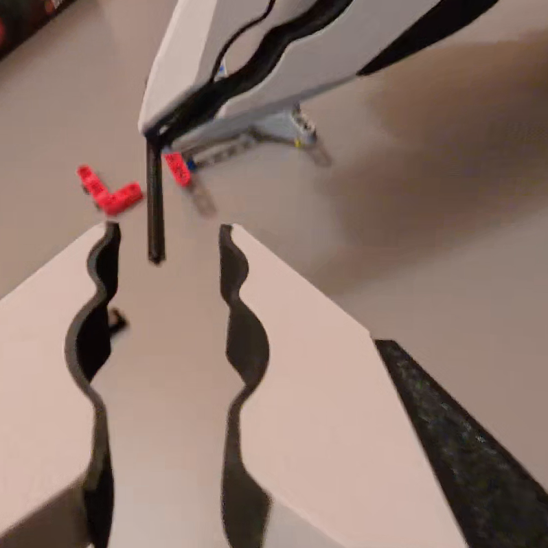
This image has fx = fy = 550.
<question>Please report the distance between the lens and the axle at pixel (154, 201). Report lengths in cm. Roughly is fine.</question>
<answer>Its depth is about 17 cm.</answer>
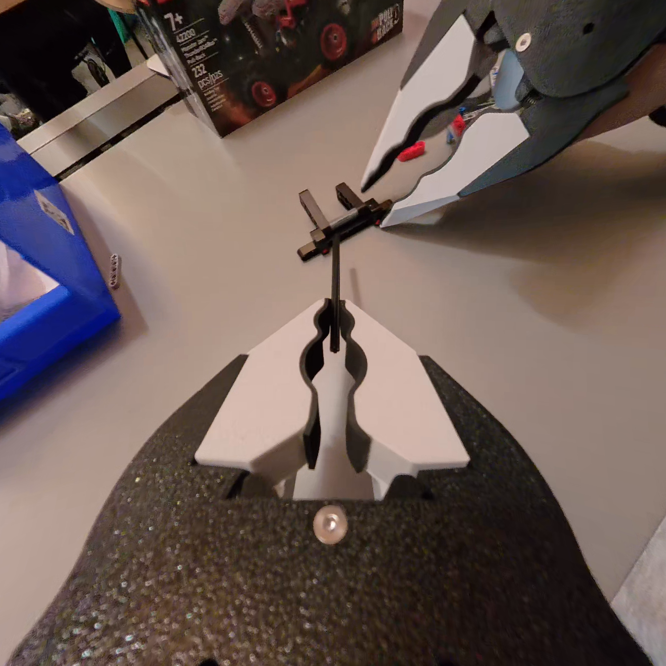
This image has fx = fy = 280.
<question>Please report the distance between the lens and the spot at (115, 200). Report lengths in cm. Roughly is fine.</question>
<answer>Its depth is about 30 cm.</answer>
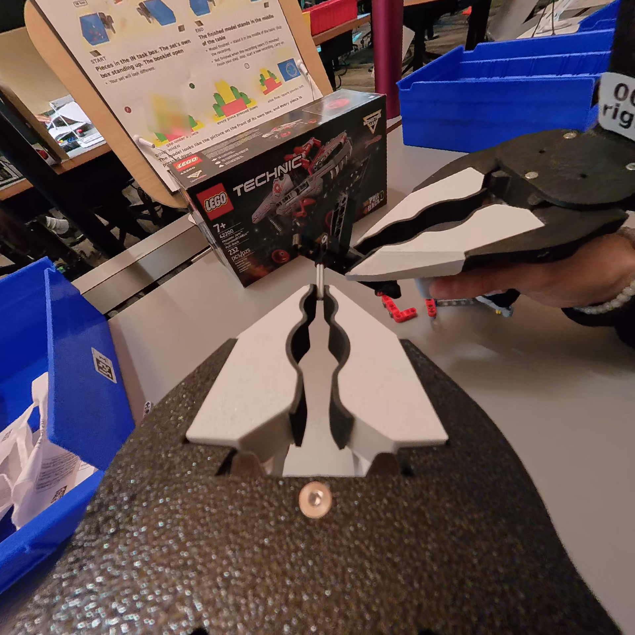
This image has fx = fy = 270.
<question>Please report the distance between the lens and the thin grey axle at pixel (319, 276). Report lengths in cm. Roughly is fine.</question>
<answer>Its depth is about 15 cm.</answer>
